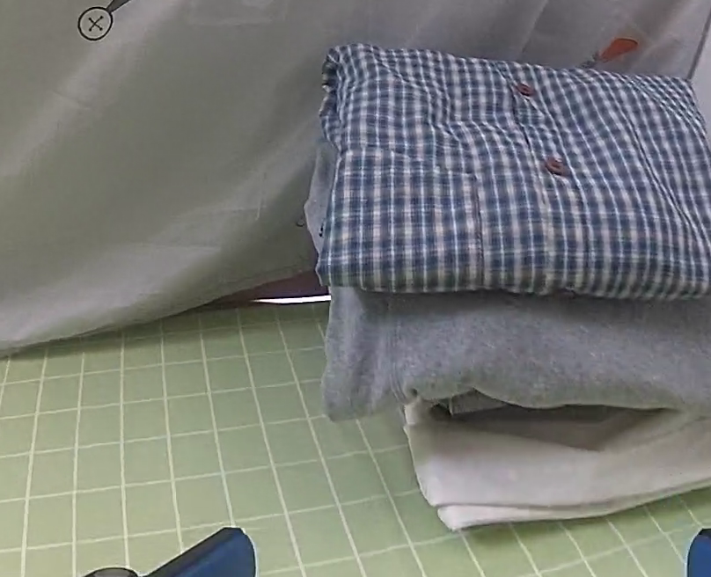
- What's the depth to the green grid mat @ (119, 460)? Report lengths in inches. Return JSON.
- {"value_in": 18.9}
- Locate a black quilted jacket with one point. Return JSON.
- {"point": null}
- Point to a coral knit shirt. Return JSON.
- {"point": null}
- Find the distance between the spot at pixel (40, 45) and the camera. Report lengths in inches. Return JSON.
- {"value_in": 16.4}
